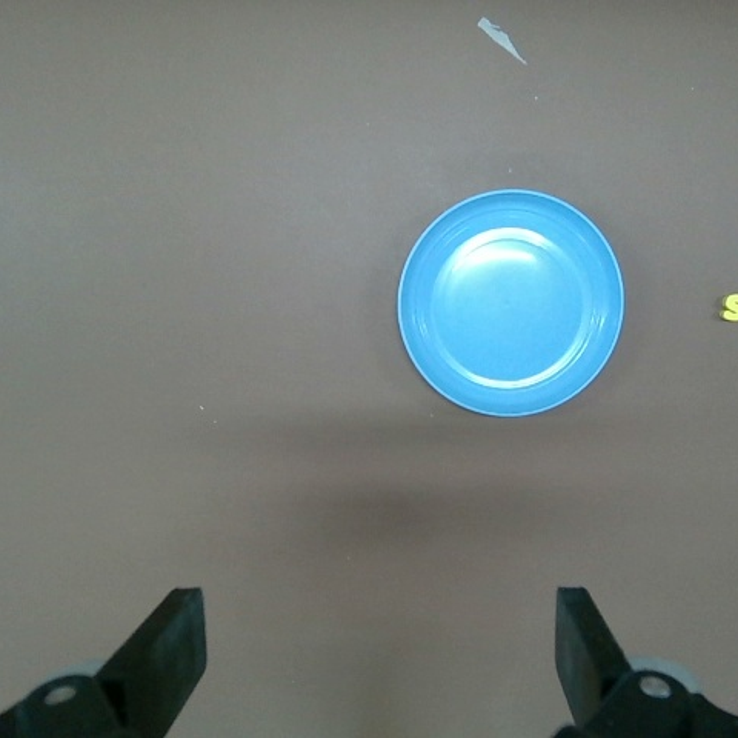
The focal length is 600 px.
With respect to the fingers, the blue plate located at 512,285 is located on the right.
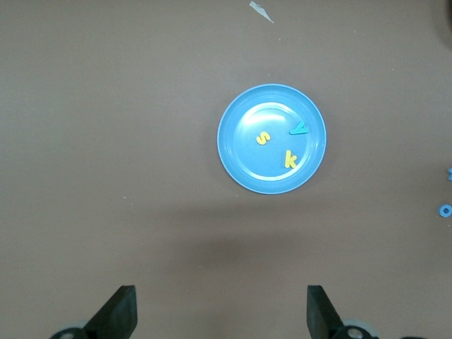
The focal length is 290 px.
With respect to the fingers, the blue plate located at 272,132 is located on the right.
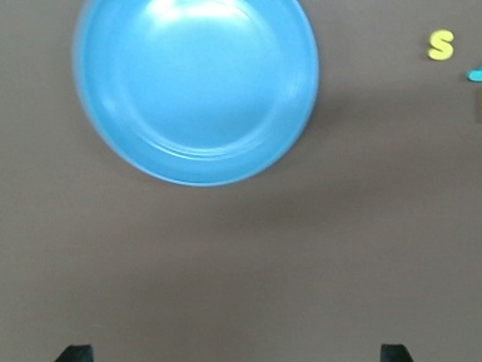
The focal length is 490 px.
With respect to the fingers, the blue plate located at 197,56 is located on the left.
